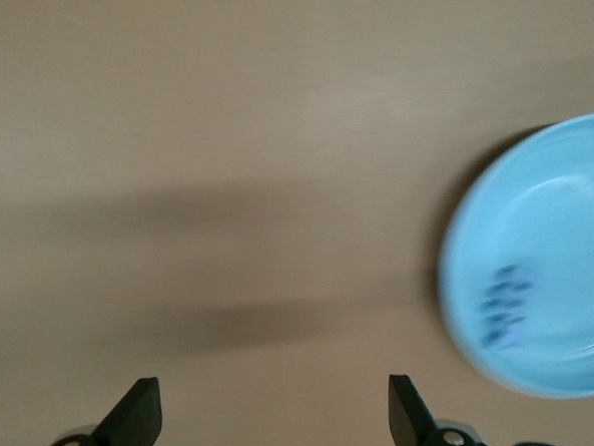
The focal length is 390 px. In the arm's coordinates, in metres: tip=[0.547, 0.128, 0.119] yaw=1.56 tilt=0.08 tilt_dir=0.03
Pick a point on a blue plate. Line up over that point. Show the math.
Blue plate: pixel (530, 255)
Spot straight below the gripper: (282, 291)
Offset right in the picture ≈ 0.178 m
Offset up in the picture ≈ 0.026 m
Picture right, in the arm's axes = (cos(yaw), sin(yaw)) = (cos(1.56), sin(1.56)) = (0.011, 1.000)
Picture up, in the arm's axes = (-sin(yaw), cos(yaw)) = (-1.000, 0.011)
Move = offset right × picture right + offset up × picture up = 0.178 × (0.011, 1.000) + 0.026 × (-1.000, 0.011) = (-0.024, 0.178) m
New position = tip + move = (0.547, 0.128) + (-0.024, 0.178) = (0.523, 0.306) m
Distance to move = √((-0.024)² + 0.178²) = 0.180 m
Lined up to begin with (within 0.02 m)? 0.180 ≥ 0.02, so no
